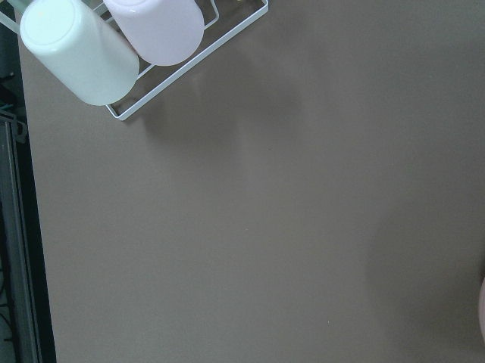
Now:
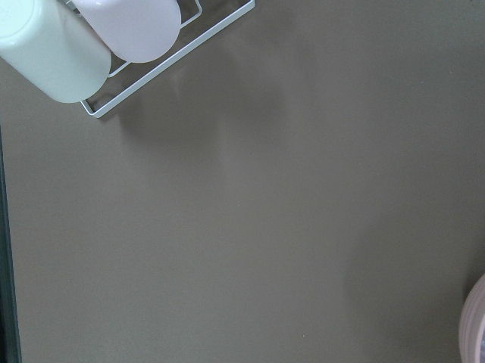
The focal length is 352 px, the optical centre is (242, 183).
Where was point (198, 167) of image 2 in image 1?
[220, 164]
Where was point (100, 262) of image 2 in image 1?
[129, 257]
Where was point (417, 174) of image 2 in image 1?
[430, 163]
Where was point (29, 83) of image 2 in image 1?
[56, 90]
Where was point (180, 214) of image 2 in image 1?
[204, 209]
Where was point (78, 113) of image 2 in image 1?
[104, 117]
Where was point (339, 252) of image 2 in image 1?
[358, 241]
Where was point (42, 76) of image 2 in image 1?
[79, 81]
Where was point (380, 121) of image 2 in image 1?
[392, 114]
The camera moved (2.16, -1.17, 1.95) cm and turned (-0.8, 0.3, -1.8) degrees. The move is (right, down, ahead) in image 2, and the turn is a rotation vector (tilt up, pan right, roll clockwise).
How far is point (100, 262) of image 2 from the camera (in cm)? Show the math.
Match in image 1: (129, 257)
Lens distortion: small
Corrected for the turn = (129, 257) rotated by (0.8, -0.3, 1.8) degrees = (125, 248)
Disparity in x = 125 - 100 = 25 px
Pixels from centre = 125 - 242 = -117 px
Depth = (focal length * move right - pixels from centre * move ahead) / disparity = (352 * 2.16 - (-117) * 1.95) / 25 = (760.32 - (-228.15)) / 25 = 988.47 / 25 = 39.5 cm
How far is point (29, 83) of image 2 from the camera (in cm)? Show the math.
Match in image 1: (56, 90)
Lens distortion: small
Corrected for the turn = (56, 90) rotated by (0.8, -0.3, 1.8) degrees = (56, 79)
Disparity in x = 56 - 29 = 27 px
Pixels from centre = 56 - 242 = -186 px
Depth = (focal length * move right - pixels from centre * move ahead) / disparity = (352 * 2.16 - (-186) * 1.95) / 27 = (760.32 - (-362.7)) / 27 = 1123.02 / 27 = 41.6 cm
